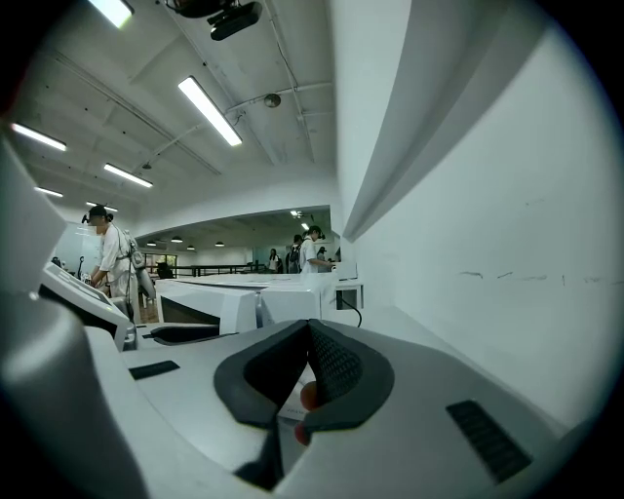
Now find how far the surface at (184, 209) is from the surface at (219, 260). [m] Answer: Approximately 1.93 meters.
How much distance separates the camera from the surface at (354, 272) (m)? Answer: Approximately 1.91 meters.
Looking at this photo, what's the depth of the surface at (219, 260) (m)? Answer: Approximately 4.39 meters.
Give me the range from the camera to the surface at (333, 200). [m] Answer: Approximately 2.68 meters.
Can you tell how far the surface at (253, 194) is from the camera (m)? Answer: Approximately 2.94 meters.
